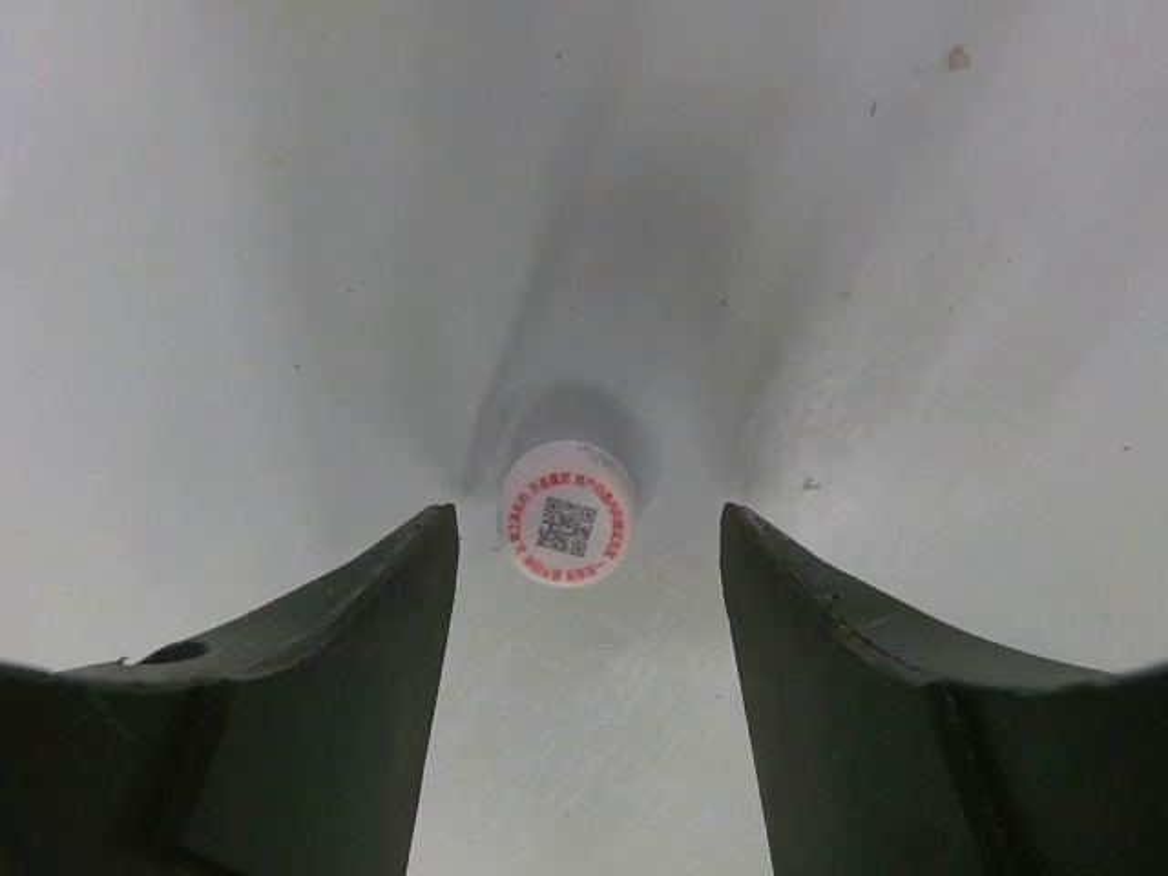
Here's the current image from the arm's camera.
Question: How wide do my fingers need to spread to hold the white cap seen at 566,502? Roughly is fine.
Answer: ~1 inch

